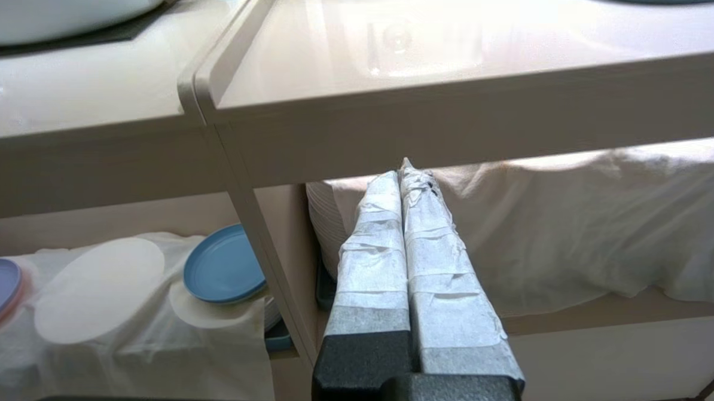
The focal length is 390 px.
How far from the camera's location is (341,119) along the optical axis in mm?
366

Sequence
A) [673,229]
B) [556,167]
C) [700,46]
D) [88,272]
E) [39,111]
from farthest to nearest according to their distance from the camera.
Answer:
[88,272] > [673,229] > [556,167] > [39,111] > [700,46]

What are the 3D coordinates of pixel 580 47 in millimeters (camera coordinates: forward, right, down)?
(362, 215, -147)

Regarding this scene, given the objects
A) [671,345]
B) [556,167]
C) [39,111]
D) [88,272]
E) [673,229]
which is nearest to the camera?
[39,111]

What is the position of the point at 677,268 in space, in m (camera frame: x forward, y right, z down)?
(0.657, 0.564, 0.120)

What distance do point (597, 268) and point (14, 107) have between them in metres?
0.852

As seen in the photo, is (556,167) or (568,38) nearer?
(568,38)

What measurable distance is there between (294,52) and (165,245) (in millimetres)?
572

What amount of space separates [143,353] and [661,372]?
100.2 cm

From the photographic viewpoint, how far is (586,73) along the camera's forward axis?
337mm

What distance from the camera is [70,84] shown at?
459mm

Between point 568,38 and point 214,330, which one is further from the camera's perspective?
point 214,330

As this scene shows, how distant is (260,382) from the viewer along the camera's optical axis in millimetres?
707

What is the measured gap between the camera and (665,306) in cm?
66.7

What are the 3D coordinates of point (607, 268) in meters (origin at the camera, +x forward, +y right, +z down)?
(0.663, 0.441, 0.119)

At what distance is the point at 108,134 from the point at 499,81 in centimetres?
36.5

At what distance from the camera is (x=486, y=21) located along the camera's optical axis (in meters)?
0.454

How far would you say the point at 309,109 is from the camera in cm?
35.7

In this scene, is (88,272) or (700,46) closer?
(700,46)

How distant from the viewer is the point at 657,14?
16.07 inches

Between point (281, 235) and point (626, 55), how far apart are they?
435mm

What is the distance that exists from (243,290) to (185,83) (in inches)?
17.02

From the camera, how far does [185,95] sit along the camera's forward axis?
35.3 cm
